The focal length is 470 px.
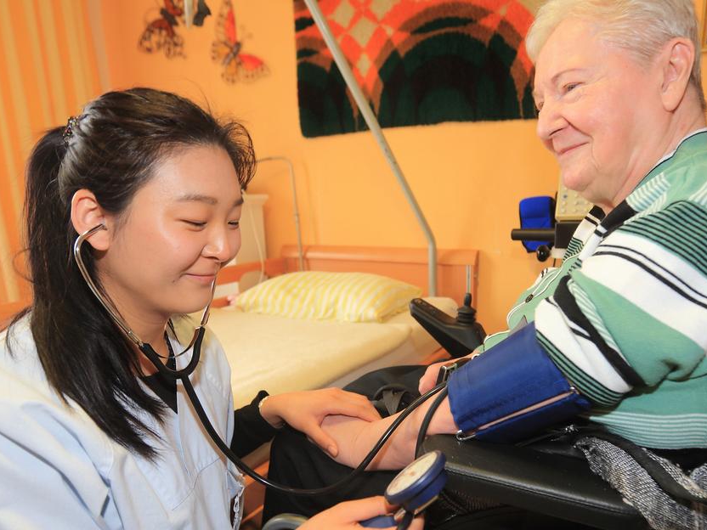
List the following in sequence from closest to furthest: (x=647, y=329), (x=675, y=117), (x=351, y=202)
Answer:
(x=647, y=329)
(x=675, y=117)
(x=351, y=202)

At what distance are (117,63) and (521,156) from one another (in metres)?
2.63

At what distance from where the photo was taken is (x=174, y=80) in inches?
118

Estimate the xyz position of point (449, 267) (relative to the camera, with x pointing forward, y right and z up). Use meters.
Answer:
(2.20, 0.47, -0.01)

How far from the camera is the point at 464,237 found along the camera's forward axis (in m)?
2.18

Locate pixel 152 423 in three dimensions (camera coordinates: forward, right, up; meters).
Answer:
(0.76, -0.31, -0.24)

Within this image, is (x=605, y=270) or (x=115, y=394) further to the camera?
(x=115, y=394)

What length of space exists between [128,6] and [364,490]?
3311mm

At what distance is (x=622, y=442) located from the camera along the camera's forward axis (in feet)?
1.75

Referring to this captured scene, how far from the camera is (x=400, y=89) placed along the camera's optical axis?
2174 mm

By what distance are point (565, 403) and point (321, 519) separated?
36cm

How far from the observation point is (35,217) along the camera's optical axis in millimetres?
764

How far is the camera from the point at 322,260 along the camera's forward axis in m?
2.61

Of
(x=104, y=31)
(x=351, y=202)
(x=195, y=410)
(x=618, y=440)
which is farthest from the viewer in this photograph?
(x=104, y=31)

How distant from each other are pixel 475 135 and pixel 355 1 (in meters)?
0.88

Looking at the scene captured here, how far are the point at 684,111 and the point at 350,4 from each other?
6.41ft

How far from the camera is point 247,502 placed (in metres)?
1.15

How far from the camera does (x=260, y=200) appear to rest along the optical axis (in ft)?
8.69

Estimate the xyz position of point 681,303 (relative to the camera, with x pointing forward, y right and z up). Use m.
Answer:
(0.45, 0.34, -0.04)

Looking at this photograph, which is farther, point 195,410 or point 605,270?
point 195,410

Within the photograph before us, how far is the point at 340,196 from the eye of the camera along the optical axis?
99.7 inches

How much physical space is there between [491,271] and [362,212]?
0.75 meters

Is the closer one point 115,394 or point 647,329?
point 647,329
